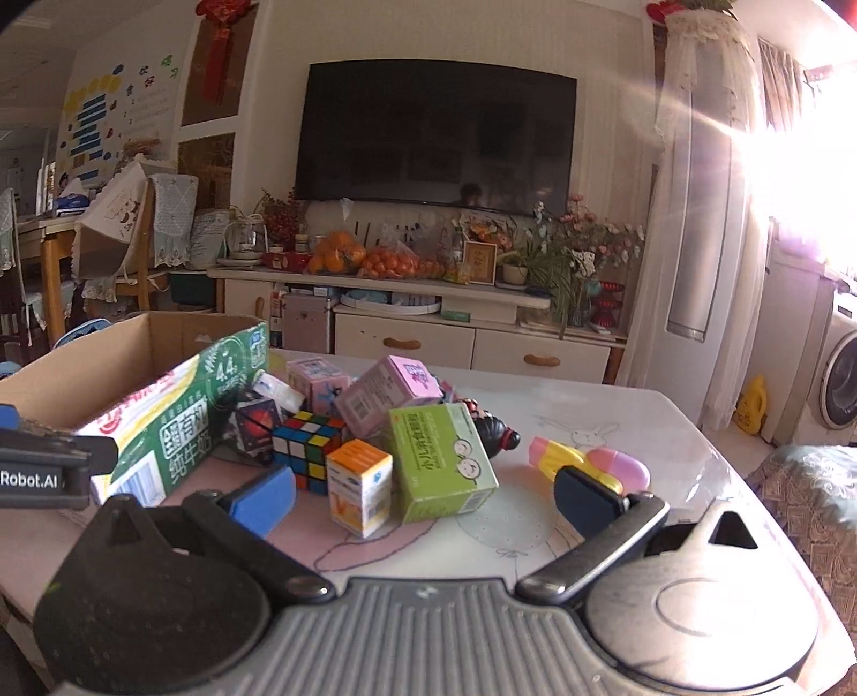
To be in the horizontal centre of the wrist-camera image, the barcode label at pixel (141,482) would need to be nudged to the right.
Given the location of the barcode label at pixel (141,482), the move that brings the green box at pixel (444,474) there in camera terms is 23.1 centimetres to the left, 1.0 centimetres down and 4.1 centimetres back.
